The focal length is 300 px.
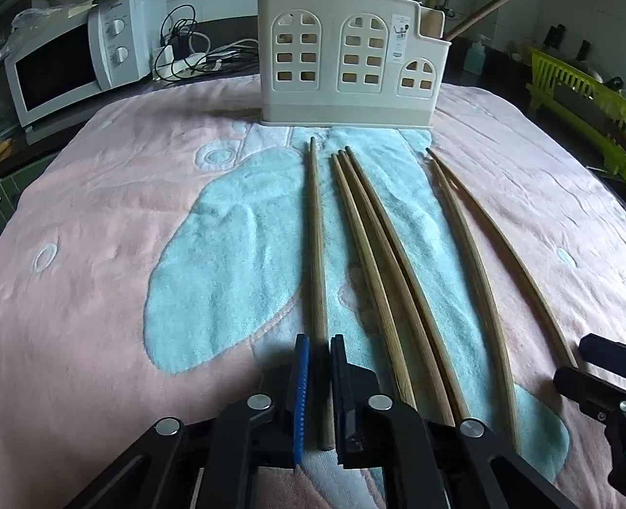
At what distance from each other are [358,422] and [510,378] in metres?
0.093

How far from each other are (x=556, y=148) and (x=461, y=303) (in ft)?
1.359

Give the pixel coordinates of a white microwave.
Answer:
(77, 67)

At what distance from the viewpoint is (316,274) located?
15.3 cm

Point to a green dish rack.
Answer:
(600,115)

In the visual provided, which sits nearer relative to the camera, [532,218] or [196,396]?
[196,396]

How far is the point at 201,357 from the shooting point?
0.400 ft

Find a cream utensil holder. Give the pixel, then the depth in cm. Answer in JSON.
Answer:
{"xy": [348, 62], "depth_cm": 23.9}

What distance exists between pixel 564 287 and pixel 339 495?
0.193 meters

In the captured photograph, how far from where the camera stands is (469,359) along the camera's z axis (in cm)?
12.3

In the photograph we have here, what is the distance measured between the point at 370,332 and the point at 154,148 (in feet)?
0.857

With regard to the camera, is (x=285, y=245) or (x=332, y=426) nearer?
(x=332, y=426)

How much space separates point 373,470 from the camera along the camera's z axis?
0.093 metres

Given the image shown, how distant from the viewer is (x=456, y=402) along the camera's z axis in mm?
108

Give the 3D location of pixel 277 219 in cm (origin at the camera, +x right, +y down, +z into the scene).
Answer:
(-2.2, -2.2, 18.4)

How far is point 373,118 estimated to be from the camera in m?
0.283

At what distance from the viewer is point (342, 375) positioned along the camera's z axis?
0.293ft

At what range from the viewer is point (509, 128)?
0.351 meters

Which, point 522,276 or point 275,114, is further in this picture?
point 275,114

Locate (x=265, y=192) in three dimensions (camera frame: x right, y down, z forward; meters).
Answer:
(-0.033, -0.043, 0.202)
